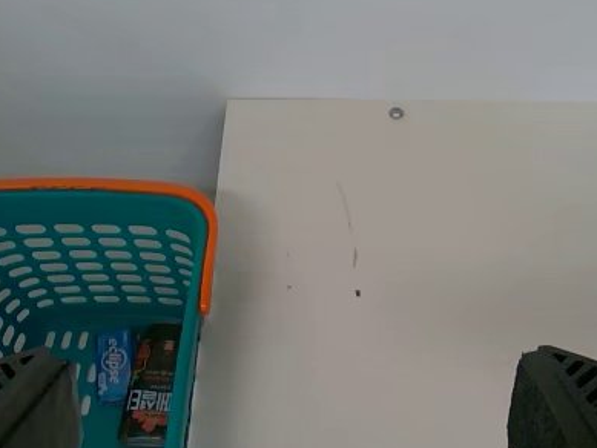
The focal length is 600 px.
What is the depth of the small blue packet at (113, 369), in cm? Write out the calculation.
Physical size: about 7.0 cm
Opposite edges: (113, 333), (113, 402)
Apparent size = 402 - 333 = 69 px
Distance from the camera = focal length * physical size / apparent size = 600 * 7.0 / 69 = 60.9 cm
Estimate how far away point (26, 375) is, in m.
0.102
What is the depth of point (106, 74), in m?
0.572
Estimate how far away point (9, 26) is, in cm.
52.7
